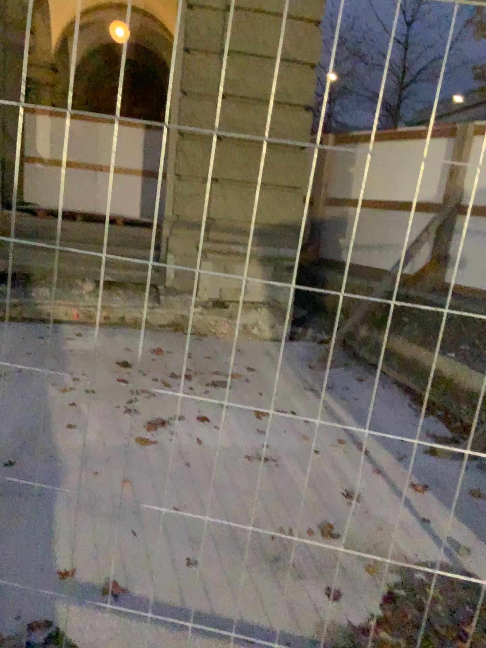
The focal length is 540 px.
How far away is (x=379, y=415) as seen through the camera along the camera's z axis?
495cm

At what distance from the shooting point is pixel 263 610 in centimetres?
217

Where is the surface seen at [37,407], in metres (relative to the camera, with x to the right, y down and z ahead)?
(-1.51, 0.67, 3.95)

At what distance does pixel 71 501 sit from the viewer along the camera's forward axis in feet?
9.09

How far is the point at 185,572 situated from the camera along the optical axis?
7.66ft

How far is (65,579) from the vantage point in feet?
7.19

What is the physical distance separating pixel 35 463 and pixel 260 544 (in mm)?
1423

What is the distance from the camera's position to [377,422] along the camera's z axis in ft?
15.8

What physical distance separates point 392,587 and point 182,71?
2.30 meters

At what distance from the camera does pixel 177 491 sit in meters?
2.96

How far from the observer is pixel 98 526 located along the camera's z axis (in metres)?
2.58

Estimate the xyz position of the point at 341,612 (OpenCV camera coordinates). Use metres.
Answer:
(0.41, 1.22, 2.21)

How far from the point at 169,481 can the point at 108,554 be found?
0.71m

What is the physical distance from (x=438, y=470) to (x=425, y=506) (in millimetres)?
611

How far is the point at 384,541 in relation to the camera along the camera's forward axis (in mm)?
2762

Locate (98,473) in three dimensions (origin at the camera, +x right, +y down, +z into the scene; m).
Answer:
(-0.82, 0.90, 3.07)
